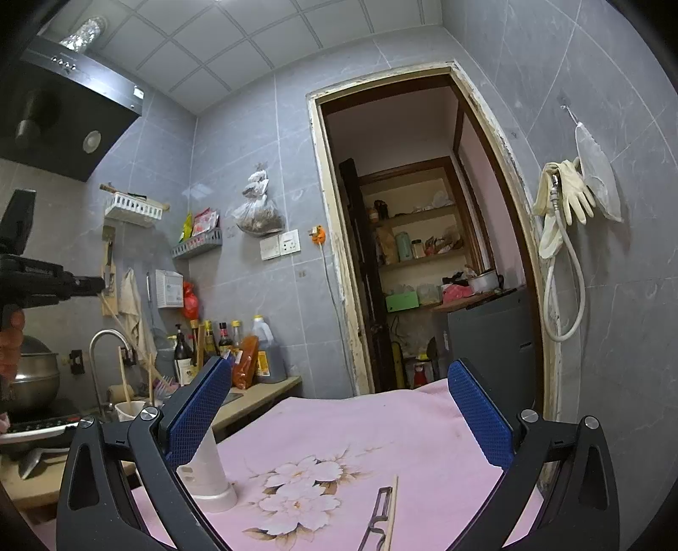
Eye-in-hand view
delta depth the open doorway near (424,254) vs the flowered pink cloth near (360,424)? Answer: Close to 1.658 metres.
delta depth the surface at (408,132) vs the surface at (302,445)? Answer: Close to 1.510 metres.
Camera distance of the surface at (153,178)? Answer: Looks like 0.963 metres.
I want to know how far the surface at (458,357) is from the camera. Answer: It's 1.086 metres away.
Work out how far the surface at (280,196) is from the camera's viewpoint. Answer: Somewhere near 1.012 metres.
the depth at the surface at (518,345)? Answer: About 1.010 metres.
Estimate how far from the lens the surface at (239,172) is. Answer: Approximately 1.095 metres.
